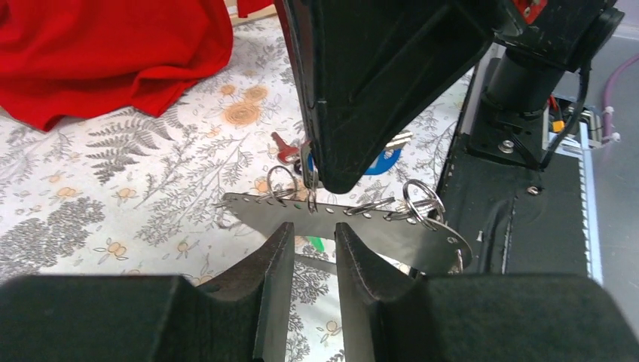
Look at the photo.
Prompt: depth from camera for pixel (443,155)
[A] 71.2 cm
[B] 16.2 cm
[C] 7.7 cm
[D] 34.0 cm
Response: [D]

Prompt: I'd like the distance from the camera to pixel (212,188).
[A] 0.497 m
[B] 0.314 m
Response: [B]

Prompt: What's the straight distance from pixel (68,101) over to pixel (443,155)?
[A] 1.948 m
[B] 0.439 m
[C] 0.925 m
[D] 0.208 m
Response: [B]

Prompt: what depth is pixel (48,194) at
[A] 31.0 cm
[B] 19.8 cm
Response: [A]

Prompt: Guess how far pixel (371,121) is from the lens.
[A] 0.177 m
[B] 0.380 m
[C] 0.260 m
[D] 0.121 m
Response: [D]

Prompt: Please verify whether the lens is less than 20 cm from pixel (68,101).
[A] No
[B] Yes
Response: [A]

